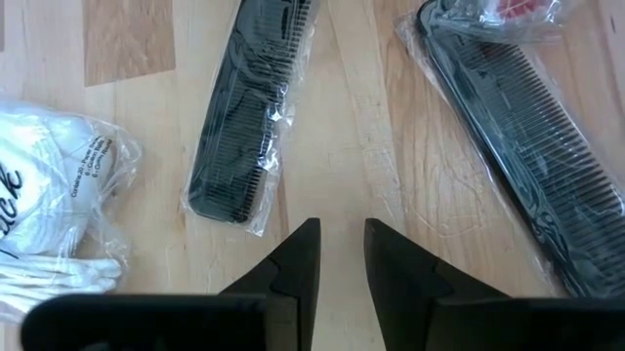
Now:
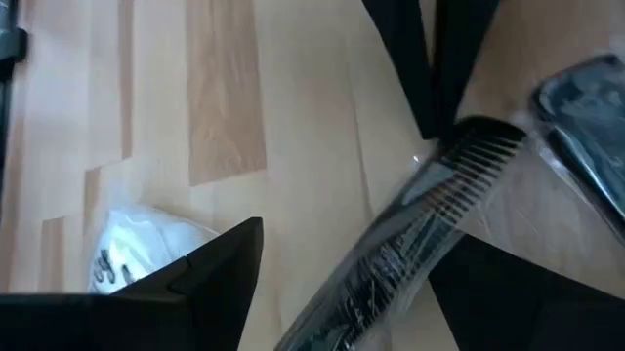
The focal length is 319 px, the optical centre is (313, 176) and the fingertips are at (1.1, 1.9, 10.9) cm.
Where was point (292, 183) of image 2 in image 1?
[202, 85]
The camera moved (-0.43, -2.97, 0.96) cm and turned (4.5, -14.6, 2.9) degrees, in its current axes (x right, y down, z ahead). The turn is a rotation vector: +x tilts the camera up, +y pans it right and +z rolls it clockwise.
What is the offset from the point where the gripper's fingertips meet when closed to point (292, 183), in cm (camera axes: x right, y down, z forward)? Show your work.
In image 1: (202, 85)
Lens distortion: small
Corrected for the turn = (202, 85) rotated by (-4.5, 14.6, -2.9) degrees = (285, 119)
Disparity in y = 119 - 183 = -64 px
Pixels from centre = 119 - 176 = -57 px
Depth = (focal length * move down - pixels from centre * move ahead) / disparity = (319 * (-2.97) - (-57) * 0.96) / (-64) = (-947.43 - (-54.72)) / (-64) = -892.71 / (-64) = 13.9 cm
Right of the camera = (x - centre x) * depth / focal length = (292 - 313) * 13.9 / 319 = -0.9 cm
Down from the camera = (y - centre y) * depth / focal length = (183 - 176) * 13.9 / 319 = 0.3 cm
Offset = (right, down, depth) - fingertips = (-0.9, 0.3, 13.9) - (1.1, 1.9, 10.9) = (-2.0, -1.6, 3.0) cm
Would closing now pinch that exact spot? no
